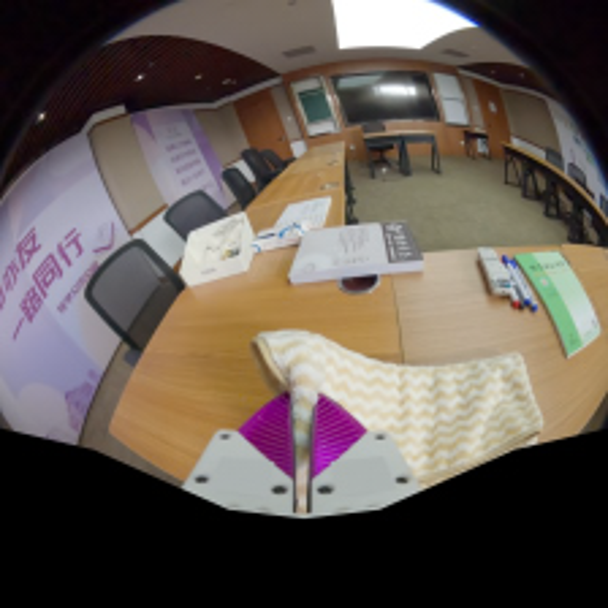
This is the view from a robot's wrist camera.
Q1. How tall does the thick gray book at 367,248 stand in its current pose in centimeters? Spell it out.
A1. three centimetres

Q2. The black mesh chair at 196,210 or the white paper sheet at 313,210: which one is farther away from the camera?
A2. the black mesh chair

